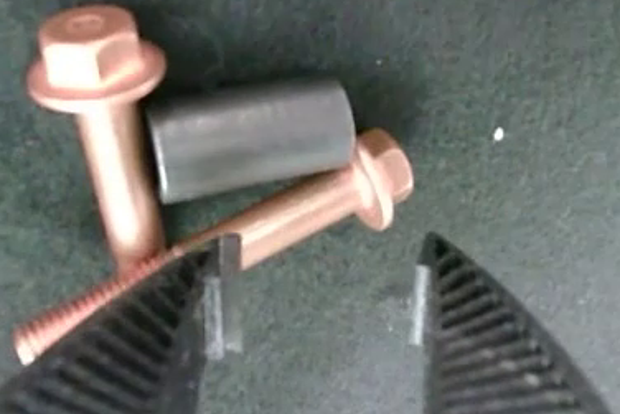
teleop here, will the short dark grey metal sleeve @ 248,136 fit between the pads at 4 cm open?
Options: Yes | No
Yes
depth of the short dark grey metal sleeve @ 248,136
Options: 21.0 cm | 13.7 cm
13.7 cm
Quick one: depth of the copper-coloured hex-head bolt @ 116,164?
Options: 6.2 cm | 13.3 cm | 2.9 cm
13.3 cm
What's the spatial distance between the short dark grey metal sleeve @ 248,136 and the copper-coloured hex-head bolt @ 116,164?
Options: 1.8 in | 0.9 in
0.9 in
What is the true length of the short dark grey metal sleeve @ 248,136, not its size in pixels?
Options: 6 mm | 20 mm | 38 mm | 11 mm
38 mm
